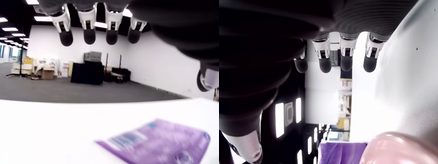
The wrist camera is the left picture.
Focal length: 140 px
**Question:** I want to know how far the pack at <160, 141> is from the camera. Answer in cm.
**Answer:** 11.7 centimeters or so.

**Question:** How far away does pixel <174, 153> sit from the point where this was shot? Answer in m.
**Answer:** Looks like 0.097 meters.

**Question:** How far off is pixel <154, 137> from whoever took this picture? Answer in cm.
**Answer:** It's roughly 12.5 centimeters from the lens.

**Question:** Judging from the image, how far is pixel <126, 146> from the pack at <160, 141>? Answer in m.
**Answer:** It comes to 0.036 meters.

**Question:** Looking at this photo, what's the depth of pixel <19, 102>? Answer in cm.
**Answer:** That's 38.1 centimeters.

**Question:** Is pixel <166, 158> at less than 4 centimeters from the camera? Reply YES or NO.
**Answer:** NO.

